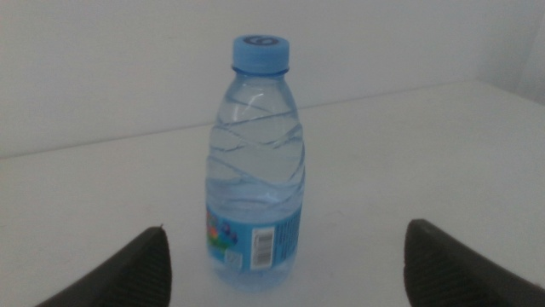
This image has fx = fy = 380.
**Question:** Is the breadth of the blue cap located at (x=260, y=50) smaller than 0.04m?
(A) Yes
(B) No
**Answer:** (A) Yes

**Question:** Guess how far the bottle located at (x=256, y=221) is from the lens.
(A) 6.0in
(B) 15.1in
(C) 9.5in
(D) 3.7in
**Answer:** (C) 9.5in

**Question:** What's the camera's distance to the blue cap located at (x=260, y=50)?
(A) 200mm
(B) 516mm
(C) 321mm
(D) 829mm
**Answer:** (A) 200mm

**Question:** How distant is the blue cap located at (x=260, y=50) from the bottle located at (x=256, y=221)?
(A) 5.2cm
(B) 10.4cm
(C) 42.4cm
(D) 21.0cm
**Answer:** (B) 10.4cm

